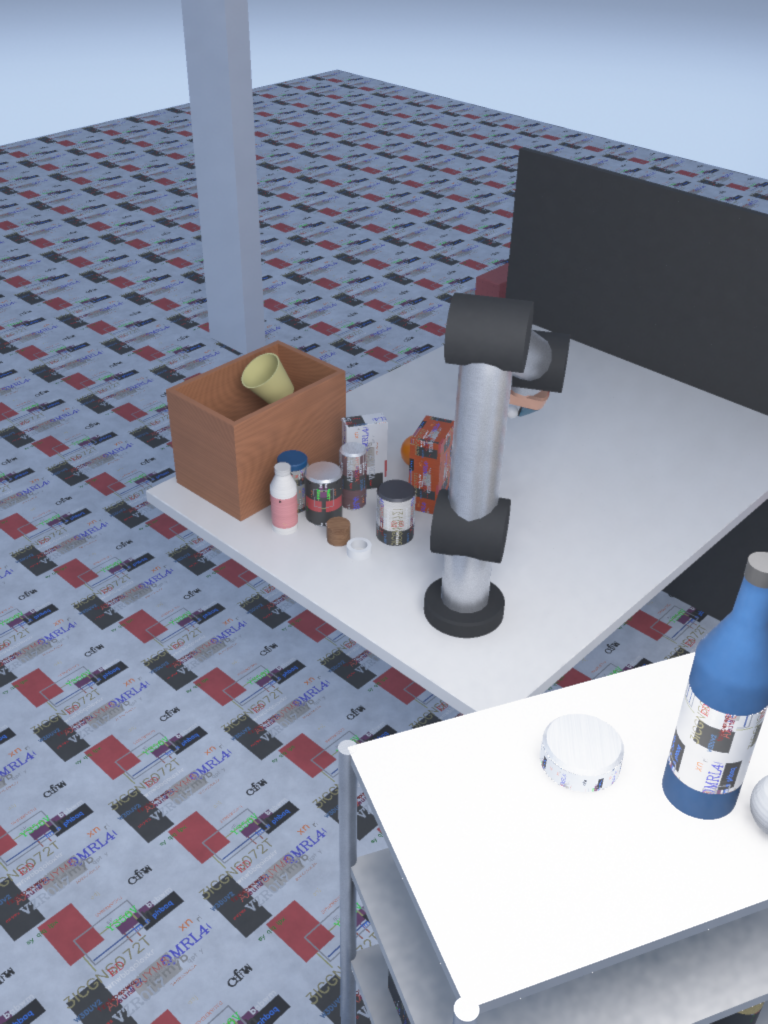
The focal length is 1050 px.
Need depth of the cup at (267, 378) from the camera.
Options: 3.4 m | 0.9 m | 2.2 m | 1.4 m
2.2 m
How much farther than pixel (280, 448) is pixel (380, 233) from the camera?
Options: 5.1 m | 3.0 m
3.0 m
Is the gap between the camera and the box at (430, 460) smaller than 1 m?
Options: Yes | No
No
